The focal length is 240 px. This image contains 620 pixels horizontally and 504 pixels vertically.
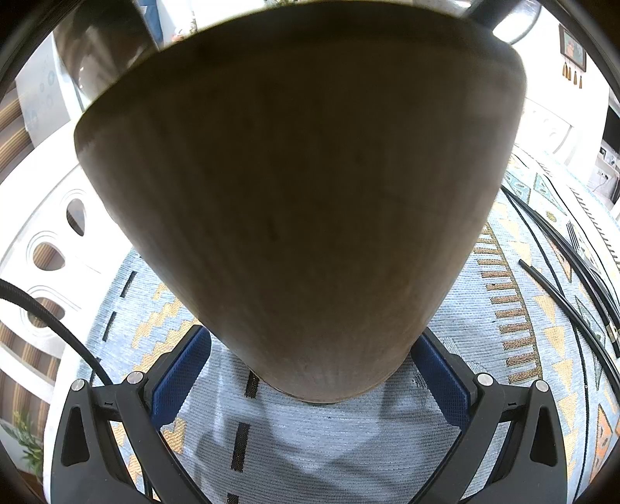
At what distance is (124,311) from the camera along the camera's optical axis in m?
0.151

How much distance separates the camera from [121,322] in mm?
144

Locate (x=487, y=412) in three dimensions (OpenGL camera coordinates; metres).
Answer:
(0.059, -0.051, -0.050)

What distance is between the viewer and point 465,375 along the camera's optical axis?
0.070 meters

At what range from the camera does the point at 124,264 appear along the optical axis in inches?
7.31

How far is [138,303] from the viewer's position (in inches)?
6.11

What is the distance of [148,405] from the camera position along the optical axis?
0.060 m

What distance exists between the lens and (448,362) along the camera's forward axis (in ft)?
0.264

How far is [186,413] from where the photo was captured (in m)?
0.106

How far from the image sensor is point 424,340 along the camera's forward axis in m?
0.102
